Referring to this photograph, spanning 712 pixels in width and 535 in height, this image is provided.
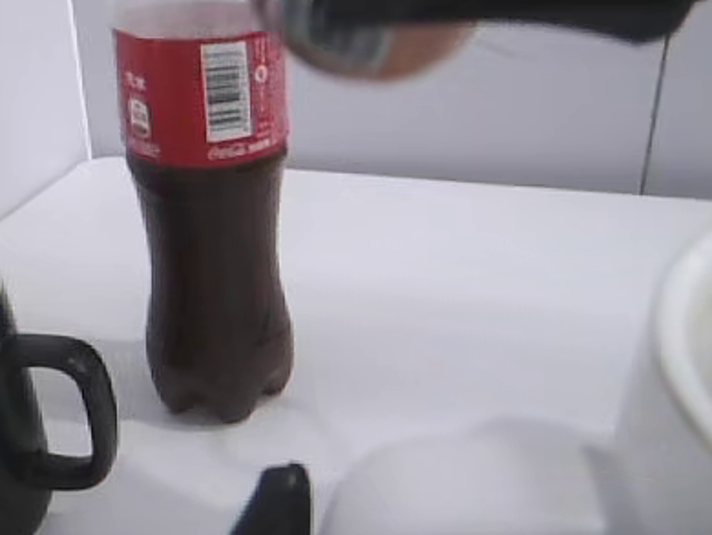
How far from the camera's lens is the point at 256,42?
11.91 inches

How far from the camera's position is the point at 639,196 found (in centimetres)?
59.3

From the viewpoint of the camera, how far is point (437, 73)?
610mm

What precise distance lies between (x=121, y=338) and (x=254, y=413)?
0.09 metres

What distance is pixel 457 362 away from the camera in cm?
40.7

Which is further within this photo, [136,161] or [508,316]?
[508,316]

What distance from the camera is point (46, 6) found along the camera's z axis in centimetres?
58.4

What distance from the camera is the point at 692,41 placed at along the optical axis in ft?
1.90

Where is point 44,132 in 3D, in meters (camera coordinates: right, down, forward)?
(-0.208, -0.090, 0.595)

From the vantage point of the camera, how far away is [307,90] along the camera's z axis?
24.93 inches

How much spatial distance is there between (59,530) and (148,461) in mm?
45

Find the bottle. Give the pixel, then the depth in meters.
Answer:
(212,232), 0.327 meters

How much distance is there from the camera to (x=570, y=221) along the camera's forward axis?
0.55m

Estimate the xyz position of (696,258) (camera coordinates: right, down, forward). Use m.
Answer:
(0.035, -0.001, 0.094)

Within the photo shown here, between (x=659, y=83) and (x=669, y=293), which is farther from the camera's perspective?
(x=659, y=83)

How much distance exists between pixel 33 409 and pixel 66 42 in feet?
1.26

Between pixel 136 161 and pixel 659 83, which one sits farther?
pixel 659 83
